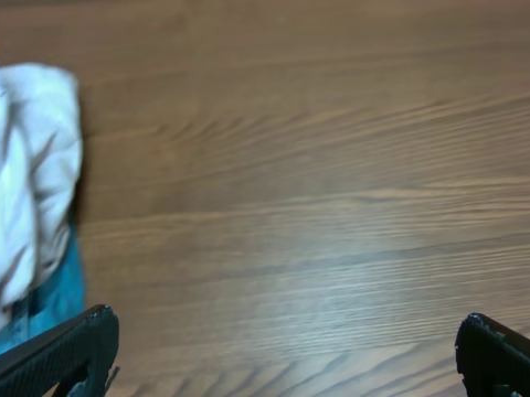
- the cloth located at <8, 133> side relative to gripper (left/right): left
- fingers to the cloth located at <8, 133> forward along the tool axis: 24.6 cm
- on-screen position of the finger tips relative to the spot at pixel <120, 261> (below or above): below
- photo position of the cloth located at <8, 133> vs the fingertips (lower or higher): higher
